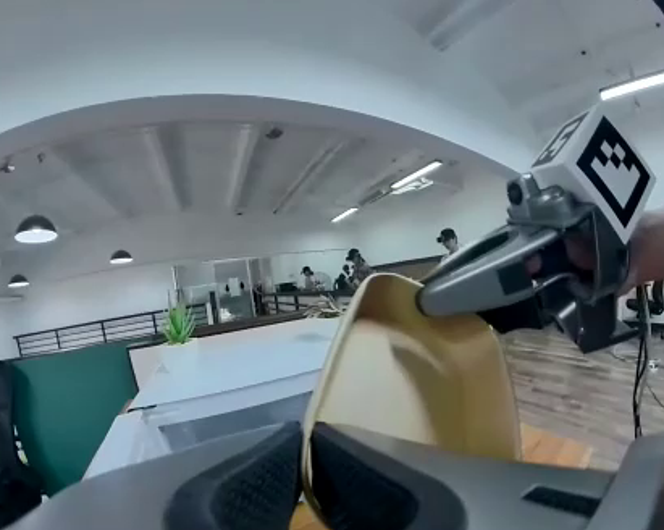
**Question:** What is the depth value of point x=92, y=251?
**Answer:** around 422.2 cm

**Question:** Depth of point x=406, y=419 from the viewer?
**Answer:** around 13.7 cm

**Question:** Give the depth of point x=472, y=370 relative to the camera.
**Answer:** around 15.4 cm

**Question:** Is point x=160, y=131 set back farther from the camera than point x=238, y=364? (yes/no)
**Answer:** yes

